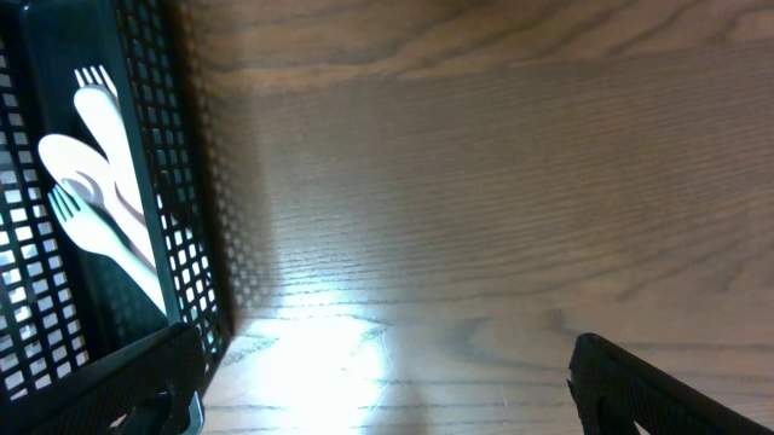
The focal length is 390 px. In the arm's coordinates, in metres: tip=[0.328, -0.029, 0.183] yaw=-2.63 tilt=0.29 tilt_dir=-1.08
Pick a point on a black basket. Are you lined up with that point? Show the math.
Black basket: pixel (79, 312)
Spot straight below the gripper: (382, 225)
Gap right in the image ≈ -0.222 m
Gap up in the image ≈ -0.064 m
Image right, in the arm's axes = (cos(yaw), sin(yaw)) = (cos(-2.63), sin(-2.63)) = (-0.872, -0.490)
Image up, in the arm's axes = (-sin(yaw), cos(yaw)) = (0.490, -0.872)
Move = gap right × image right + gap up × image up = -0.222 × (-0.872, -0.490) + (-0.064) × (0.490, -0.872) = (0.162, 0.165) m
New position = tip + move = (0.328, -0.029) + (0.162, 0.165) = (0.490, 0.136) m
Length of the move = √(0.162² + 0.165²) = 0.231 m
Lined up (within 0.02 m)? 0.231 ≥ 0.02, so no
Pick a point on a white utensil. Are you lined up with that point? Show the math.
White utensil: pixel (90, 231)
Spot straight below the gripper: (382, 225)
Gap right in the image ≈ -0.196 m
Gap up in the image ≈ 0.000 m
Image right, in the arm's axes = (cos(yaw), sin(yaw)) = (cos(-2.63), sin(-2.63)) = (-0.872, -0.490)
Image up, in the arm's axes = (-sin(yaw), cos(yaw)) = (0.490, -0.872)
Move = gap right × image right + gap up × image up = -0.196 × (-0.872, -0.490) + 0.000 × (0.490, -0.872) = (0.171, 0.096) m
New position = tip + move = (0.328, -0.029) + (0.171, 0.096) = (0.499, 0.067) m
Length of the move = √(0.171² + 0.096²) = 0.196 m
Lined up (within 0.02 m)? 0.196 ≥ 0.02, so no
